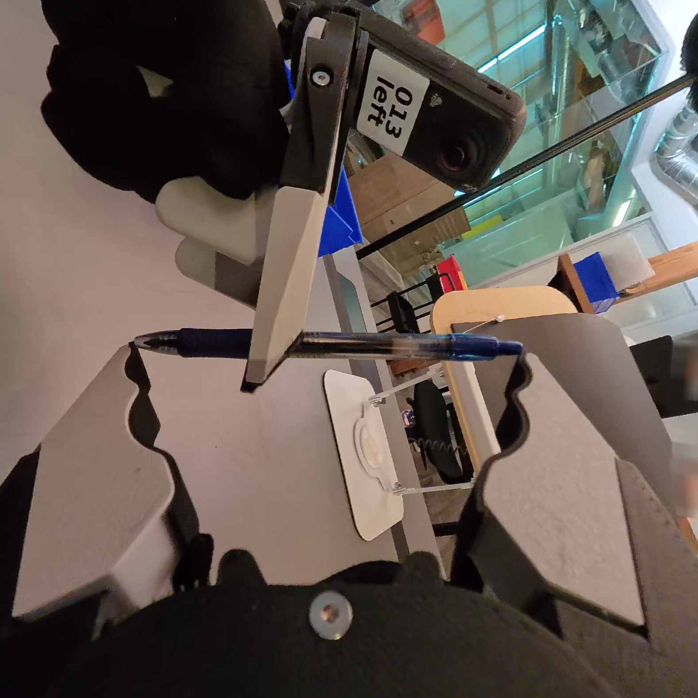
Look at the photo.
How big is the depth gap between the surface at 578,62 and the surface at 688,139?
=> 1.71 metres
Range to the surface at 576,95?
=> 4.65 metres
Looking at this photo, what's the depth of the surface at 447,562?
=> 2.65 metres
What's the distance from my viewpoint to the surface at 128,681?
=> 0.04 metres
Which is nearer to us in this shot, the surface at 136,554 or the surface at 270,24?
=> The surface at 136,554
